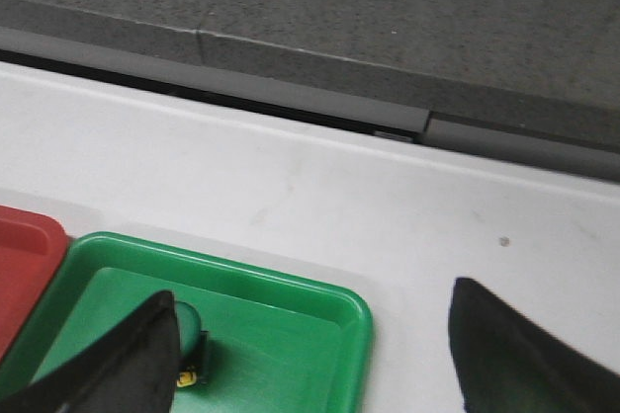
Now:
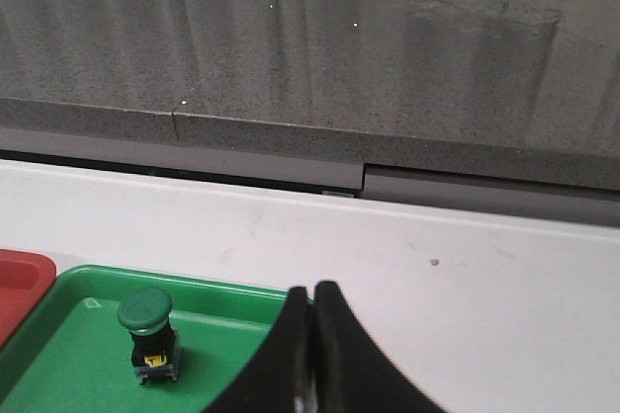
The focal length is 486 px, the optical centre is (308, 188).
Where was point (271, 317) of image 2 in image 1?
[317, 310]
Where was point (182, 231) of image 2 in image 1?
[210, 179]
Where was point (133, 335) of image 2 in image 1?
hidden
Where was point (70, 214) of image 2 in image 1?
[80, 146]
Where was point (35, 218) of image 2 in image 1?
[40, 149]
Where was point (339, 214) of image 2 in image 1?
[394, 168]
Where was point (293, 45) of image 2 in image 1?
out of view
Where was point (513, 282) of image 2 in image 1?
[597, 277]
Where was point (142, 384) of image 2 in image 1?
hidden
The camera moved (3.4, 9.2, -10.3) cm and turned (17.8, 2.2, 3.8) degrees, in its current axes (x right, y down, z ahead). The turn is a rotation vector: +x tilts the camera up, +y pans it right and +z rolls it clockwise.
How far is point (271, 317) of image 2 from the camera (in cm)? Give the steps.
Same point in image 1: (317, 310)
Lens distortion: small
With the camera's turn undone = (317, 310) rotated by (-17.8, -2.2, -3.8) degrees = (313, 490)
Parallax in y = 490 - 317 = 173 px
Pixels from centre = 490 - 188 = 302 px
Depth = (focal length * move down - pixels from centre * move ahead) / parallax = (486 * 9.2 - 302 * (-10.3)) / 173 = (4471.2 - (-3110.6)) / 173 = 7581.8 / 173 = 43.8 cm
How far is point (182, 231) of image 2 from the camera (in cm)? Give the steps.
Same point in image 1: (210, 179)
Lens distortion: small
With the camera's turn undone = (210, 179) rotated by (-17.8, -2.2, -3.8) degrees = (190, 342)
Parallax in y = 342 - 231 = 111 px
Pixels from centre = 342 - 188 = 154 px
Depth = (focal length * move down - pixels from centre * move ahead) / parallax = (486 * 9.2 - 154 * (-10.3)) / 111 = (4471.2 - (-1586.2)) / 111 = 6057.4 / 111 = 54.6 cm
